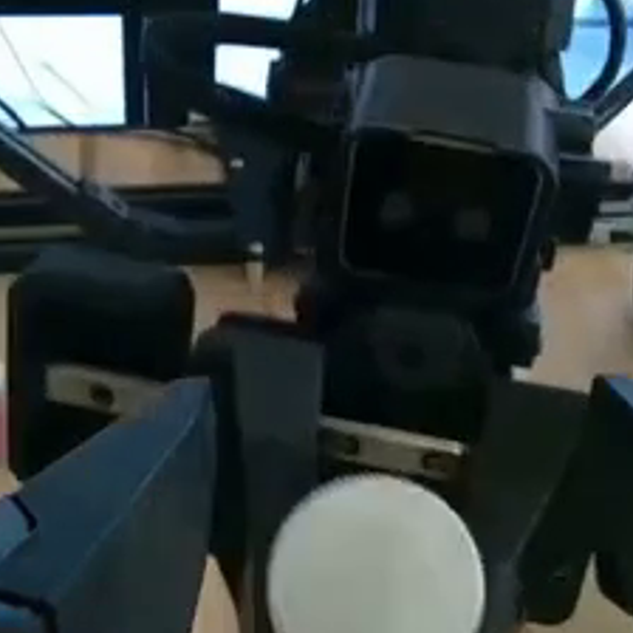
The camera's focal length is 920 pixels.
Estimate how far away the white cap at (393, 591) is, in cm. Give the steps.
True span ≈ 2.5 cm
Edge pixels: (273, 555), (479, 617)
Span in the image = √((479 - 273)² + (617 - 555)²) = 215 px
Depth = focal length × true span / span in the image = 920 × 2.5 / 215 = 10.7 cm
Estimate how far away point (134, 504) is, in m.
0.07
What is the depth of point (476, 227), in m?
0.21
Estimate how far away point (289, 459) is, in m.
0.20
